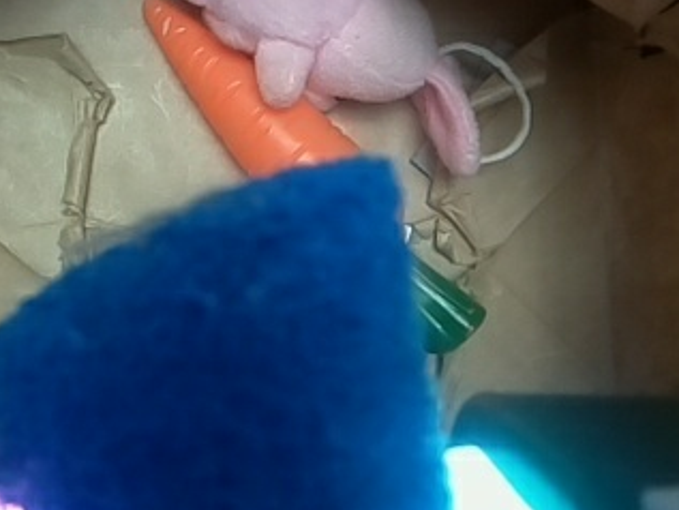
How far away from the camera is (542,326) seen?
233mm

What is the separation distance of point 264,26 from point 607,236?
0.129 meters

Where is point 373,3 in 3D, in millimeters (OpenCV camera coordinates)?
(9, -63, 179)

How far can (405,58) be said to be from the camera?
185 mm

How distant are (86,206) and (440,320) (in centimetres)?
10.5

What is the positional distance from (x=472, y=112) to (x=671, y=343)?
98 mm

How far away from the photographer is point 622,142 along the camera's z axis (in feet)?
0.743

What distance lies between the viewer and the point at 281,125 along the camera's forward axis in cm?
19.2

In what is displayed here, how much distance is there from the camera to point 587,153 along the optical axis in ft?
0.753

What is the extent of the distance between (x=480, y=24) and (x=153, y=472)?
0.181 m

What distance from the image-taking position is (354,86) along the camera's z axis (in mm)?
188

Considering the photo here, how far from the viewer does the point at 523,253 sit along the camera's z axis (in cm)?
22.9

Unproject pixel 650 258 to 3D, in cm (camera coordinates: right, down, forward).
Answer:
(9.5, 0.1, 23.1)

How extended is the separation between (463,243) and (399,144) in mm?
36

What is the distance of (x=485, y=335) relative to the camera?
0.751 feet

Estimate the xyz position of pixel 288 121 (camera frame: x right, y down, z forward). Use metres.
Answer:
(-0.013, -0.036, 0.192)

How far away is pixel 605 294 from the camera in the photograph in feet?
0.777
